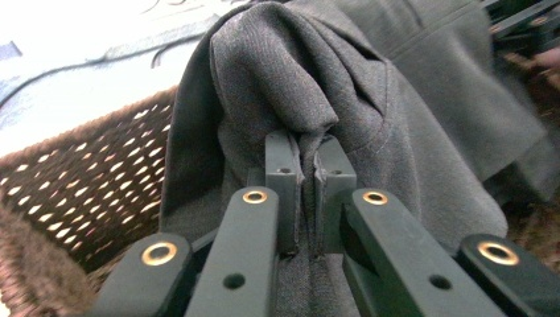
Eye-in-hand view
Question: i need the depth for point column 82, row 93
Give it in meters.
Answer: Roughly 1.210 meters from the viewpoint.

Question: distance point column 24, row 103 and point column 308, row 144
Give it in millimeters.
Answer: approx 1489 millimeters

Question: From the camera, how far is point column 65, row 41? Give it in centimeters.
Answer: Roughly 140.8 centimeters.

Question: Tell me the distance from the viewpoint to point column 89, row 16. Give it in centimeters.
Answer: Close to 155.7 centimeters.

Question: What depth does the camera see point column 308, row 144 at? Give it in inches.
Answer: Around 3.9 inches.

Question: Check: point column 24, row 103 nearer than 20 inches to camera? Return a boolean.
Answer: False

